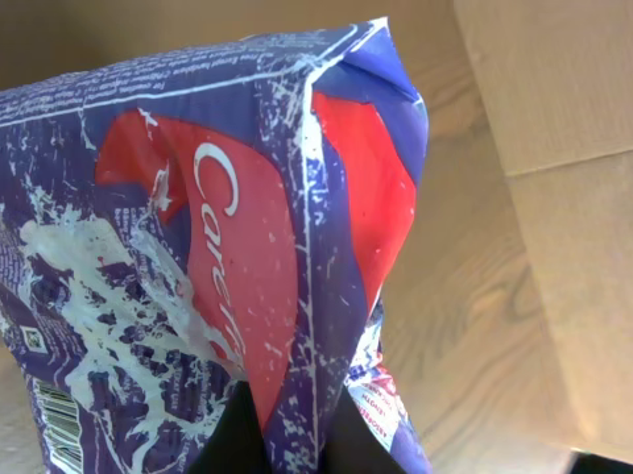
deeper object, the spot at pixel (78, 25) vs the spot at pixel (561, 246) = spot at pixel (561, 246)
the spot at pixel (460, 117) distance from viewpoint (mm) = 505
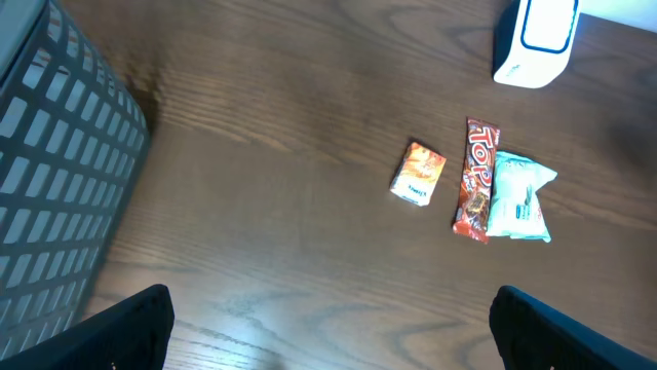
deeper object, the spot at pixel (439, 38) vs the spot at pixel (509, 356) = spot at pixel (439, 38)
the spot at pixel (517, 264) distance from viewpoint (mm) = 480
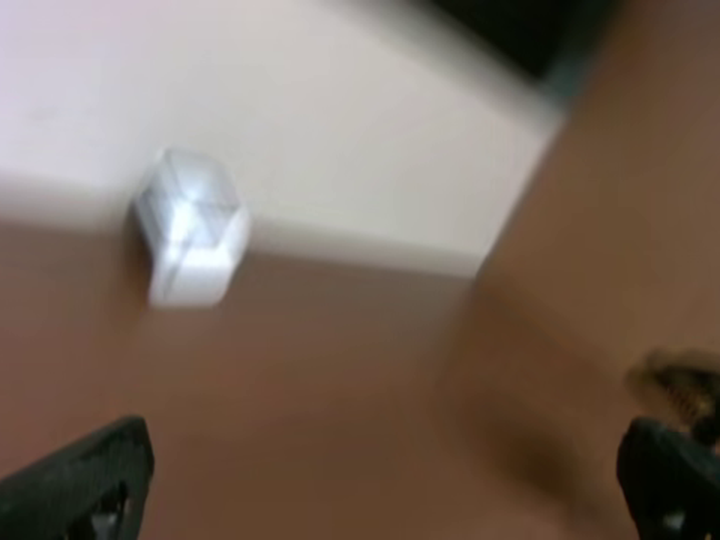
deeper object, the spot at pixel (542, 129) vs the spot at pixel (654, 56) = spot at pixel (542, 129)
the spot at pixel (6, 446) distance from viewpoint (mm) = 302
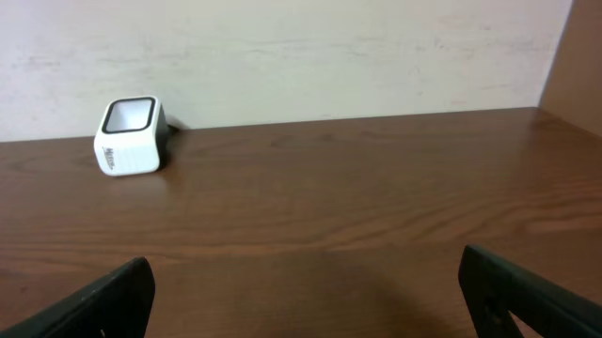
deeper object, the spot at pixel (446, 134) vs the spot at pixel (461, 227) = spot at pixel (446, 134)
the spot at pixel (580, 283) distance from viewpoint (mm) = 278
